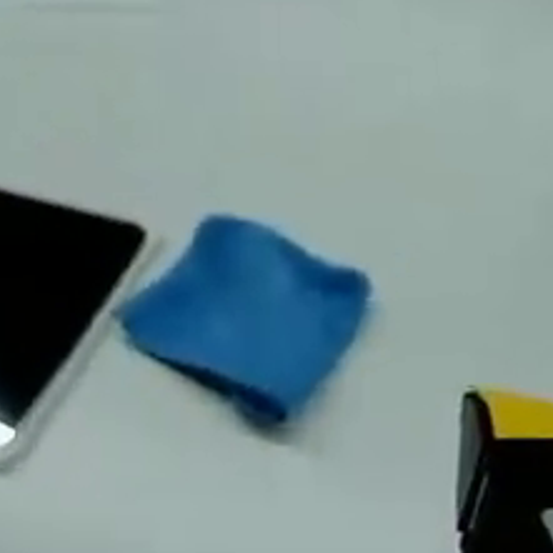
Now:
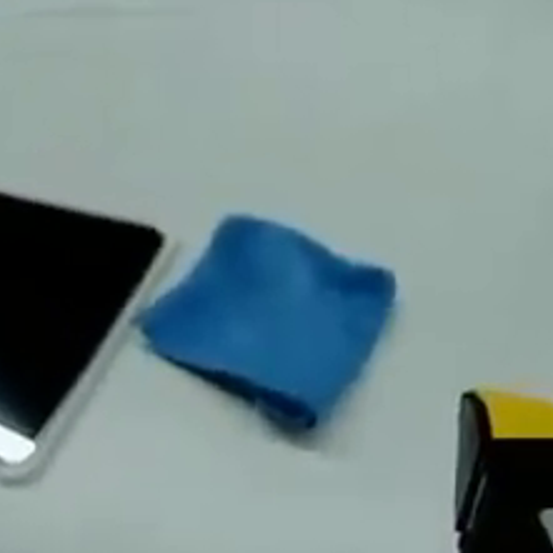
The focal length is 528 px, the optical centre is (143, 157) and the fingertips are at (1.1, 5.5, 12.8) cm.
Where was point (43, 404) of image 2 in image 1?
[25, 393]
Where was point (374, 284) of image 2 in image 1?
[348, 285]
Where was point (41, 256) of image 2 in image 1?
[27, 249]
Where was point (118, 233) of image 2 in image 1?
[102, 229]
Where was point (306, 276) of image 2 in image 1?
[286, 275]
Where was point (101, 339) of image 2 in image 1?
[82, 330]
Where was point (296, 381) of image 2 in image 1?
[272, 377]
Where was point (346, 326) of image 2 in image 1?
[324, 325]
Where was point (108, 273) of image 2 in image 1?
[91, 268]
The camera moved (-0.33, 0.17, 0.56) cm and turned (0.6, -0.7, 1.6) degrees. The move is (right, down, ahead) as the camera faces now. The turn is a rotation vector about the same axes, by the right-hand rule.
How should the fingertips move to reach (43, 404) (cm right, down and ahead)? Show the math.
In image 1: (25, 393)
Lens distortion: too large to triangulate
Estimated depth ≈ 21.8 cm
Right of the camera ≈ -4.5 cm
Down from the camera ≈ 11.2 cm
From the fingertips = (right, down, depth) - fingertips = (-4.5, 11.2, 21.8) - (1.1, 5.5, 12.8) = (-5.6, 5.7, 9.0) cm
Is that point where the fingertips would close? no
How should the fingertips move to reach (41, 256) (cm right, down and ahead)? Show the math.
In image 1: (27, 249)
Lens distortion: small
Without the rotation = (27, 249) rotated by (-0.6, 0.7, -1.6) degrees = (36, 258)
Shift in x = 36 - 41 = -5 px, too small to triangulate
Estimated depth ≈ 30.1 cm
Right of the camera ≈ -6.0 cm
Down from the camera ≈ 5.8 cm
From the fingertips = (right, down, depth) - fingertips = (-6.0, 5.8, 30.1) - (1.1, 5.5, 12.8) = (-7.1, 0.3, 17.3) cm
Is that point where the fingertips would close? no
